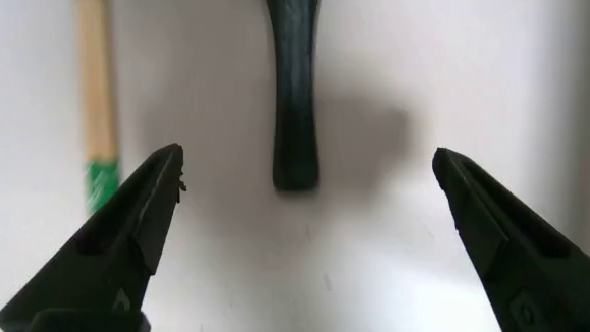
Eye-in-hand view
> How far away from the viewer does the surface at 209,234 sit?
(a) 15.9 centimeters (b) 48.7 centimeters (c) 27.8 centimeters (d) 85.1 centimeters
a
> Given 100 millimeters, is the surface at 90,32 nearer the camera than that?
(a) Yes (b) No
b
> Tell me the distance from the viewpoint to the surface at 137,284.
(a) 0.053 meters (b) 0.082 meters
b
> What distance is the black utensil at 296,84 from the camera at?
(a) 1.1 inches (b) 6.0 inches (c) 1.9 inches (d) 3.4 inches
b
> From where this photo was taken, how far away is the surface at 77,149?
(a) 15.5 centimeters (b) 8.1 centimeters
a
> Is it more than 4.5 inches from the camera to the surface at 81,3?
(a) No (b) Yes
b
